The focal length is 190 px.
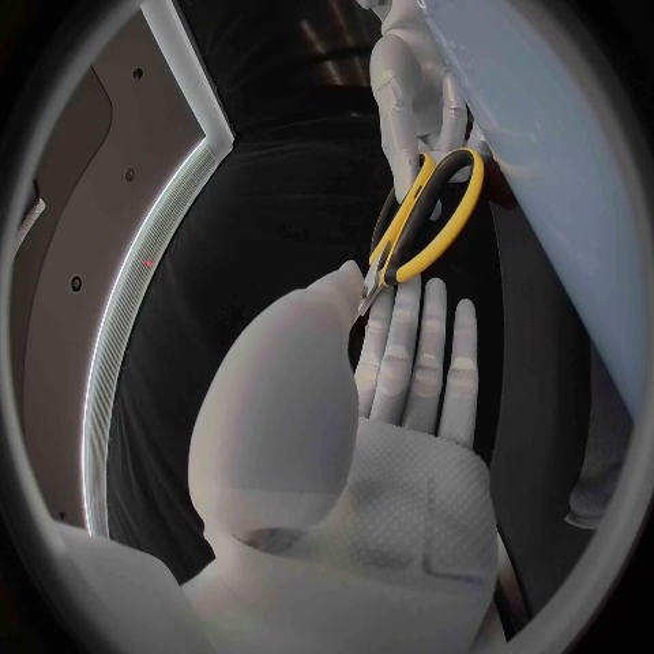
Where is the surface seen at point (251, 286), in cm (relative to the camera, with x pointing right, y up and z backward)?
(-30.2, 12.5, -67.5)

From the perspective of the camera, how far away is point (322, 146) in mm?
864

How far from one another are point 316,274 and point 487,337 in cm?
60.0

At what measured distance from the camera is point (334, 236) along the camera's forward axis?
0.66 metres

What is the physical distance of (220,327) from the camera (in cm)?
65.4

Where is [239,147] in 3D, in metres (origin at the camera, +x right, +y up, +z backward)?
(-0.697, 1.109, -1.078)

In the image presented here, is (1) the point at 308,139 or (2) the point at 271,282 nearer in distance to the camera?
(2) the point at 271,282

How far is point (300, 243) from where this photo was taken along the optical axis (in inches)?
26.96

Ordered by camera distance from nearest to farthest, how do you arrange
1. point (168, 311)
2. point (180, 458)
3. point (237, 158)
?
point (180, 458), point (168, 311), point (237, 158)

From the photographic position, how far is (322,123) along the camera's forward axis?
0.92 m

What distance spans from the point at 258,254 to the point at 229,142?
1.10 m

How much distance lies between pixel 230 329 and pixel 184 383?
0.29 metres

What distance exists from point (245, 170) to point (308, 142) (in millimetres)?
418

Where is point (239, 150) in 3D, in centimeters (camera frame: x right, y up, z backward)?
(-68.3, 107.1, -106.4)

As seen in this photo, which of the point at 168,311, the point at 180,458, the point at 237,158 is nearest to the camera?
the point at 180,458

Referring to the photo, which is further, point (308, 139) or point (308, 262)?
point (308, 139)

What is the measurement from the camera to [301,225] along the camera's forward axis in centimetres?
71.0

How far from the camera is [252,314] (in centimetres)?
63.8

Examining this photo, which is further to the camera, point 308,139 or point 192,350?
point 308,139

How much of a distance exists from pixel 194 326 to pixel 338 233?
2.239 feet

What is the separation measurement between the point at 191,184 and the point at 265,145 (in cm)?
55.6

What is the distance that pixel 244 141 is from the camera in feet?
3.59

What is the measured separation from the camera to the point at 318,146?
34.31 inches
